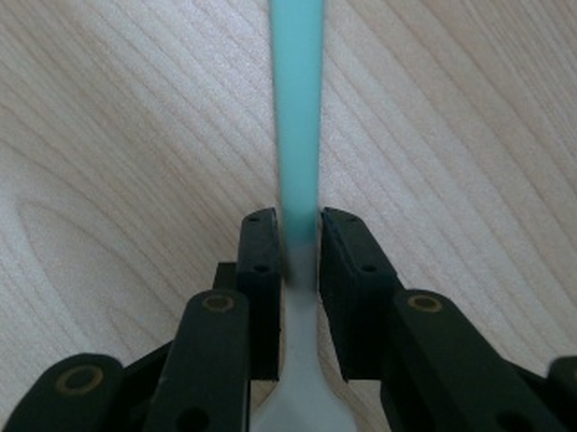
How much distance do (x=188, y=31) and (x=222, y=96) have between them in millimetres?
20

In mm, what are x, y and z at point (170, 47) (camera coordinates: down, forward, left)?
(-47, 107, 33)

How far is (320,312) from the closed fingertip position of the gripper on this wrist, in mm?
22

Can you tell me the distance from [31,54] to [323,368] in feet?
0.380

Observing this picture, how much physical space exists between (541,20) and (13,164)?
0.509 feet

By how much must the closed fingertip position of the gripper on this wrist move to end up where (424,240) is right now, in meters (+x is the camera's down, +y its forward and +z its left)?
(0.001, 0.004, -0.037)

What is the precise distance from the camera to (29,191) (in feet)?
0.348

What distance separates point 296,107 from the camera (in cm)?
10.4

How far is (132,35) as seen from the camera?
106mm

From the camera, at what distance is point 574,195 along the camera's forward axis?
0.393 ft

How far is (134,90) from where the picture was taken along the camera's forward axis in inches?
4.20

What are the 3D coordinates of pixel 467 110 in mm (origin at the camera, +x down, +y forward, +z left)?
(-30, 115, -51)

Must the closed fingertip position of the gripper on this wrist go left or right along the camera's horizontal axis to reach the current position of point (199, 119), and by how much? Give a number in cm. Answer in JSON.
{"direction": "left", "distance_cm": 2.7}

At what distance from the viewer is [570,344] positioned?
0.123 metres

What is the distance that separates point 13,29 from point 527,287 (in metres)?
0.165

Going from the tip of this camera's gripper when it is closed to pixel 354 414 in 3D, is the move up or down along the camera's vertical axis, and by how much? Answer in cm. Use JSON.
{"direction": "down", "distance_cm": 4.8}

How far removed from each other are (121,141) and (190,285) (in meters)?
0.045

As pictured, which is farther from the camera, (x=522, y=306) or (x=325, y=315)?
(x=522, y=306)

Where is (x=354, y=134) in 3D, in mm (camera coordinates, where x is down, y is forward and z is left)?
(-23, 113, -18)

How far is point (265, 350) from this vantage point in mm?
75

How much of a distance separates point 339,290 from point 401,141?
2.13 inches

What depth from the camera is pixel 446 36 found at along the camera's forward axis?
113mm

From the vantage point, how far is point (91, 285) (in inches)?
4.33
